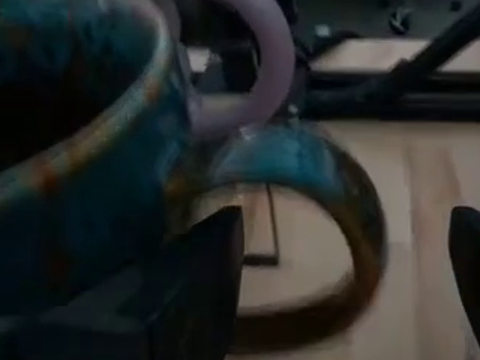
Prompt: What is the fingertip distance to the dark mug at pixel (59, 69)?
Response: Approx. 8.9 cm.

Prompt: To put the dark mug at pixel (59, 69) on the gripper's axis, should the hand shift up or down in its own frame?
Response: Up.

